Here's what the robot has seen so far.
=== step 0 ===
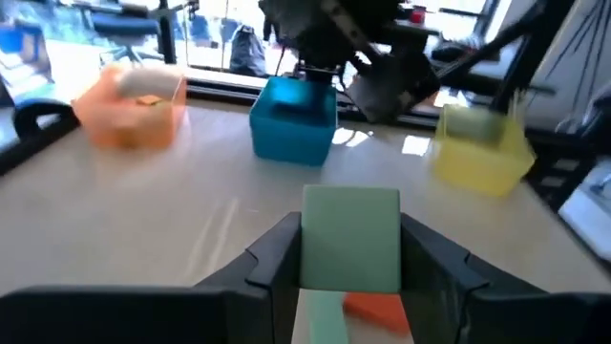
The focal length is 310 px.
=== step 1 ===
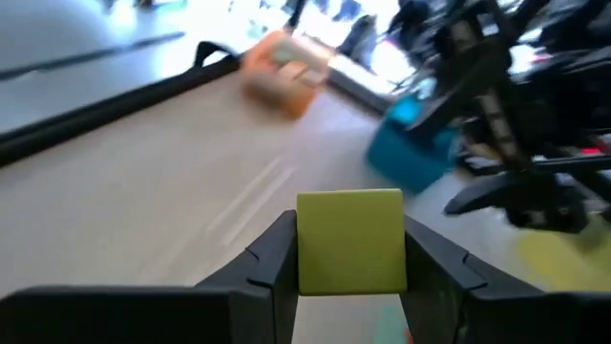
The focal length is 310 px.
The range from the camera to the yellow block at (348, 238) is 3.5 inches.
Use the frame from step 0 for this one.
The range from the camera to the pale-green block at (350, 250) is 3.3 inches.
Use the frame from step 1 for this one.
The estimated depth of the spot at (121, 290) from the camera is 1.5 inches.
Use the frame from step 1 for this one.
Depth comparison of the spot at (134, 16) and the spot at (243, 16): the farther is the spot at (243, 16).
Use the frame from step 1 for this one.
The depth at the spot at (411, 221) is 3.8 inches.
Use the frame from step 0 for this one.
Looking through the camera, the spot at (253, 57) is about 107.3 inches away.
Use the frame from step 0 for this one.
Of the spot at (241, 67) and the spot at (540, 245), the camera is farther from the spot at (241, 67).
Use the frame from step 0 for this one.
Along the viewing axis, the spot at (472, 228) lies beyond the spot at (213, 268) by 3.7 inches.
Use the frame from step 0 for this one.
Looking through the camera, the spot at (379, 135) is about 22.5 inches away.
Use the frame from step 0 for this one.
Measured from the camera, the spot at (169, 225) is 13.1 inches away.
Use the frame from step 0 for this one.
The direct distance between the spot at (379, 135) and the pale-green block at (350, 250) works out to 20.1 inches.
